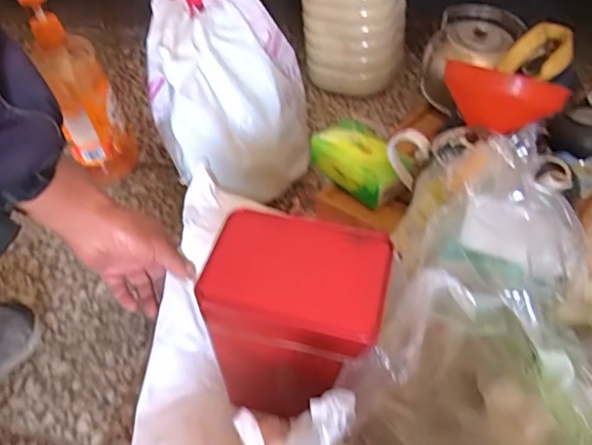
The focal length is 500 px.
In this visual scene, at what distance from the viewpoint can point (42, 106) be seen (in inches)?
14.77

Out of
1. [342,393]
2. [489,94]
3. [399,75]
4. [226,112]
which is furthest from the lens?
[399,75]

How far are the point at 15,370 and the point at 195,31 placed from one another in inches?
16.81

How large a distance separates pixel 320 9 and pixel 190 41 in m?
0.309

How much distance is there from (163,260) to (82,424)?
18.1 cm

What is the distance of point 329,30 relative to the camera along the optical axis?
806 mm

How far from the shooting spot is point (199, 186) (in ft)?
1.951

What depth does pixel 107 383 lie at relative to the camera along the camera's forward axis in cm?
52.7

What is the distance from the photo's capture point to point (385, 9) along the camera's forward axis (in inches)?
30.27

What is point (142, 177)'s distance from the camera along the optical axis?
76.2cm

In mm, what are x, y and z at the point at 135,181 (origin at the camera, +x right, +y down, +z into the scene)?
(-243, -63, 755)

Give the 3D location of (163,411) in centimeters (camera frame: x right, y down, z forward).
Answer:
(-12.2, 17.5, 46.2)

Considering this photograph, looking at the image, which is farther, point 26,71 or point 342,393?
point 26,71

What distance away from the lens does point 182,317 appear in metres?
0.507

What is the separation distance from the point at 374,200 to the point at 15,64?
1.232 feet

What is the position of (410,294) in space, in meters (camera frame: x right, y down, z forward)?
(0.076, 0.048, 0.332)

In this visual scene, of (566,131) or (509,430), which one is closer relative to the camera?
(509,430)

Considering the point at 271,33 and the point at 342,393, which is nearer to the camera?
the point at 342,393

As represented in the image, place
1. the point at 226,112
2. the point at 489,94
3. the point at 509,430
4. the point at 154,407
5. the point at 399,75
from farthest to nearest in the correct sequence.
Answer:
the point at 399,75
the point at 226,112
the point at 489,94
the point at 154,407
the point at 509,430

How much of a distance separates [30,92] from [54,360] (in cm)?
31.5

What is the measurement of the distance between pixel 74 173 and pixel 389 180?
1.053ft

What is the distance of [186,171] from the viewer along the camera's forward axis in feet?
1.979

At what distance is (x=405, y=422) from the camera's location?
33.3cm
